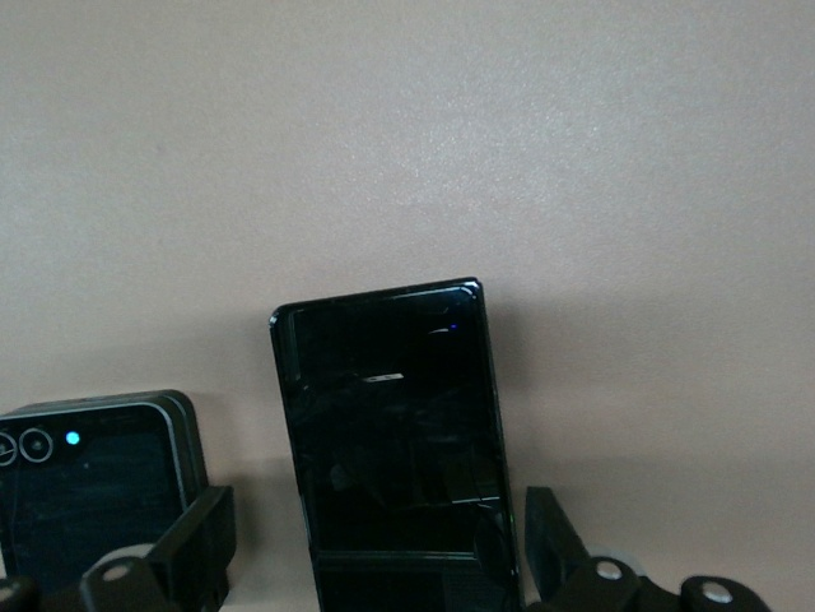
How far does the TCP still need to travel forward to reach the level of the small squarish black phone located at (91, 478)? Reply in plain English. The approach-axis offset between the TCP and the small squarish black phone located at (91, 478) is 0.006 metres.
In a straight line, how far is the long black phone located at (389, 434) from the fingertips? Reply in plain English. The separation between the fingertips and the long black phone located at (389, 434) measures 0.025 metres.
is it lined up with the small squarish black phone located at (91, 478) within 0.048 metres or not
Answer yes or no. no
